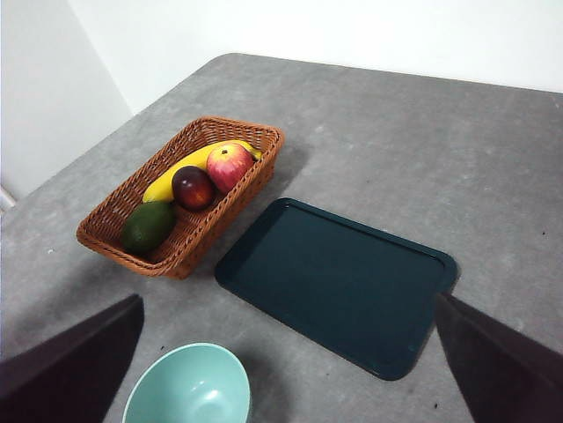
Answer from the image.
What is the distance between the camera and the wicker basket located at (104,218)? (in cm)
around 58.5 cm
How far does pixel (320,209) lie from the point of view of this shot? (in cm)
around 57.3 cm
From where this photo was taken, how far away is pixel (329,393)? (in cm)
around 39.5 cm
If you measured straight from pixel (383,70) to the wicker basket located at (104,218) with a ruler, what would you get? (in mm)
around 592 mm
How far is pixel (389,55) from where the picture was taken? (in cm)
around 78.6 cm
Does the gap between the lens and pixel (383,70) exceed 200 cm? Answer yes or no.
no
